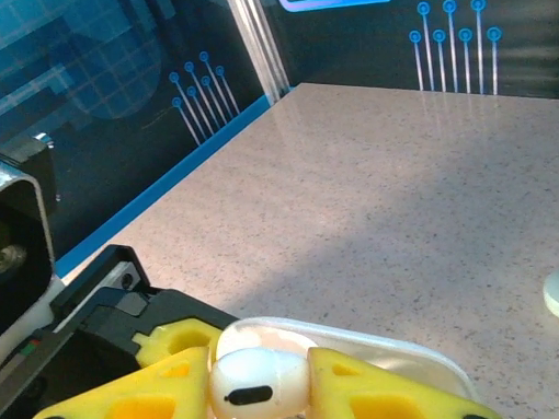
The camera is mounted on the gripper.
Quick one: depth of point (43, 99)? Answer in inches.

Its depth is about 24.3 inches.

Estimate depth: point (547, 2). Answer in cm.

About 50.0 centimeters.

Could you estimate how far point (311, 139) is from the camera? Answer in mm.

That's 685 millimeters.

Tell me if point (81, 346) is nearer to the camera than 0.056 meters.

no

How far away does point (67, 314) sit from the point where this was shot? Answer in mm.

That's 135 millimeters.

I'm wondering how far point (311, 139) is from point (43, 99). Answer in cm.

Best guess: 41.1 centimeters.

